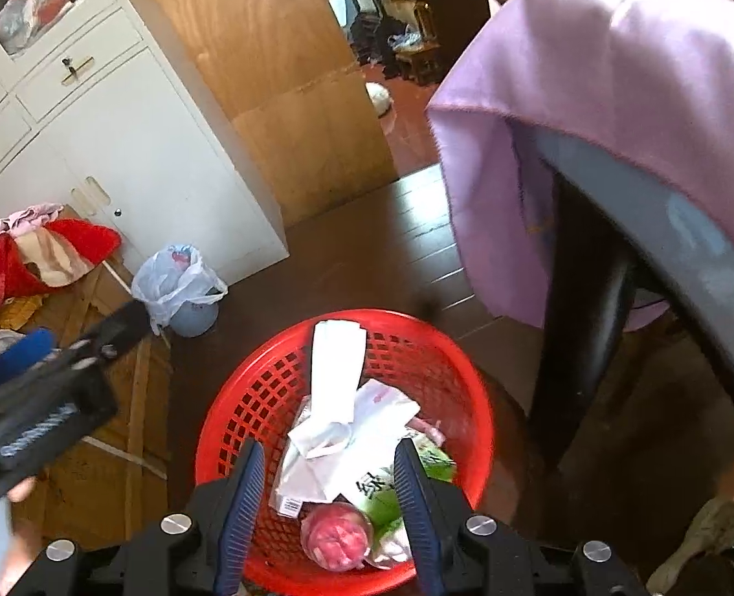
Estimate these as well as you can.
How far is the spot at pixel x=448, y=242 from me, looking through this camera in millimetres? About 1203 mm.
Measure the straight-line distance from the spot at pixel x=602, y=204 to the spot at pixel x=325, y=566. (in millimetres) It's about 297 mm.
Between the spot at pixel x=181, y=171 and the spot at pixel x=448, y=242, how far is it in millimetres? About 827 mm, straight-line.
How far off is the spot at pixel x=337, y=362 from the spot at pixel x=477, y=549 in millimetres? Close to 220 mm.
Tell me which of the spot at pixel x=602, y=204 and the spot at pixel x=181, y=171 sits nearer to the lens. That's the spot at pixel x=602, y=204.
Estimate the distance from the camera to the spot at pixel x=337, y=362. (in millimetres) 283 mm from the camera.
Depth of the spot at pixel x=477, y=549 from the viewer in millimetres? Roughly 67 mm from the viewpoint.
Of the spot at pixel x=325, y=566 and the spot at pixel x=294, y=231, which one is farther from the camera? It would be the spot at pixel x=294, y=231.
